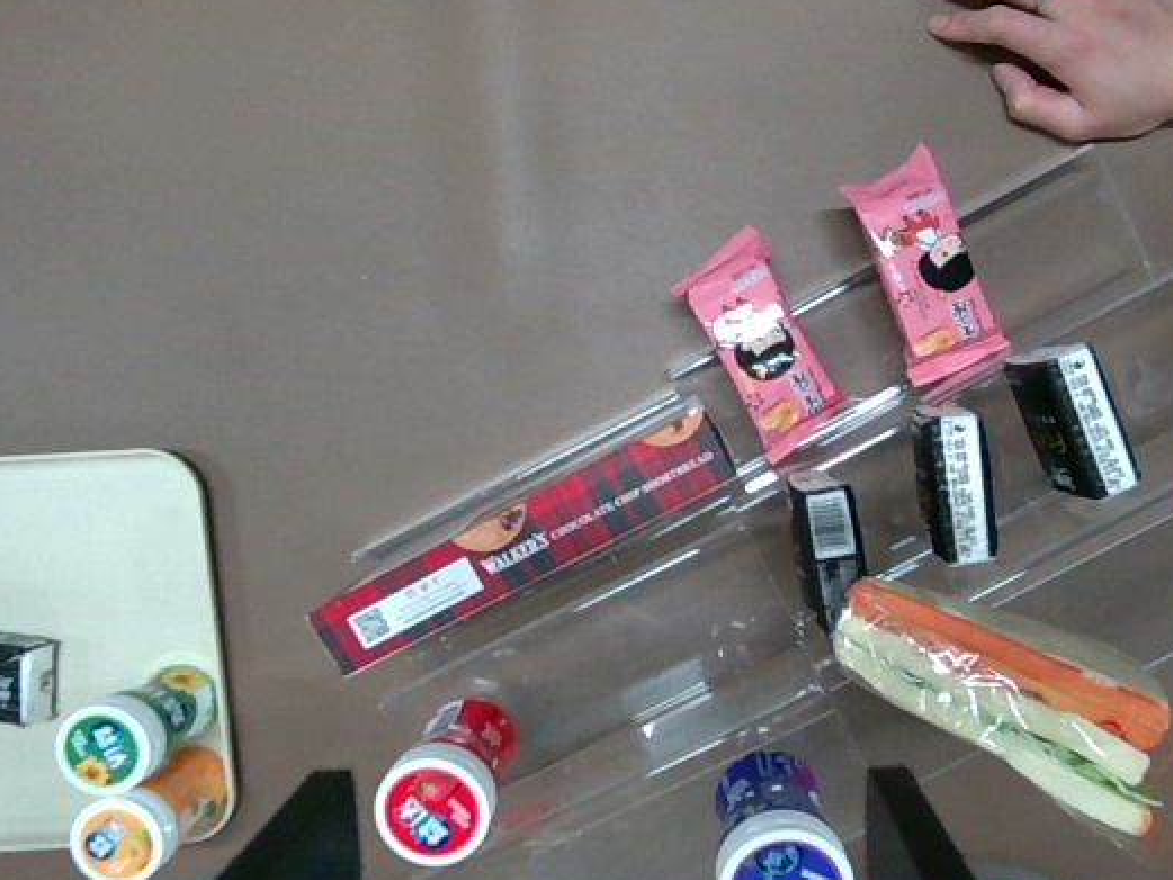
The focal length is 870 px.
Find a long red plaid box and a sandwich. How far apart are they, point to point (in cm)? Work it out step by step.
Long red plaid box: at (676, 464), depth ≈ 45.0 cm
Sandwich: at (1052, 701), depth ≈ 34.2 cm
Gap across the image ≈ 17.7 cm
Depth gap = 45.0 - 34.2 = 10.8 cm
Total distance = √(gap across the image² + depth gap²) = √(17.7² + 10.8²) = 20.7 cm
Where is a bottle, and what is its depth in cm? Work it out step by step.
Pixel: (115, 741)
Edge pixels: (120, 691), (158, 767)
Span in the image = √((158 - 120)² + (767 - 691)²) = 85 px
True span ≈ 5.0 cm
Depth = focal length × true span / span in the image = 870 × 5.0 / 85 = 51.2 cm
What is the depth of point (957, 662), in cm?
36.8
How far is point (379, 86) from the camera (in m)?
0.540
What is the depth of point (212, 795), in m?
0.564
